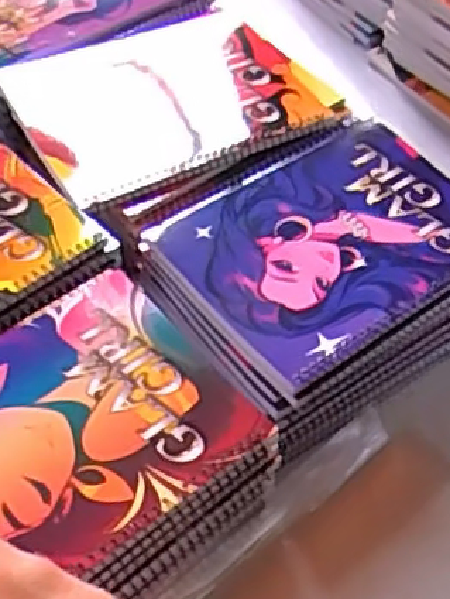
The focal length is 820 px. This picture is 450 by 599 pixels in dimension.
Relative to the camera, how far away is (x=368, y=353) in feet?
1.598

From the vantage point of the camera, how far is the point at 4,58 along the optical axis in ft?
2.049

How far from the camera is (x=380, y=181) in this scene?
56.2cm

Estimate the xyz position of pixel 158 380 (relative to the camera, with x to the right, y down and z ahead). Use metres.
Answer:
(-0.036, 0.046, 0.464)

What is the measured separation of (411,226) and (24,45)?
0.320 m

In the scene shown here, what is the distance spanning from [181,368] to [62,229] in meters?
0.127

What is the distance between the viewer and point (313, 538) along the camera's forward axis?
19.17 inches

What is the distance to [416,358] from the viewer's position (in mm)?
538

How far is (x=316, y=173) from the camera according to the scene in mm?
572

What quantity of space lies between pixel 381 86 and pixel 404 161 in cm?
21.2

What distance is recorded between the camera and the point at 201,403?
1.489 ft

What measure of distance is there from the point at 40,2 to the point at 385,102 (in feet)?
0.985

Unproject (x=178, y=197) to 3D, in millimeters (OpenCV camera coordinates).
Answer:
(-30, -67, 563)

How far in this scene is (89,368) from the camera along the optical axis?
0.467 meters

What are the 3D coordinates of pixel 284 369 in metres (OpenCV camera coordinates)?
(0.034, 0.040, 0.466)

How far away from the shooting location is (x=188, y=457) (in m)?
0.434
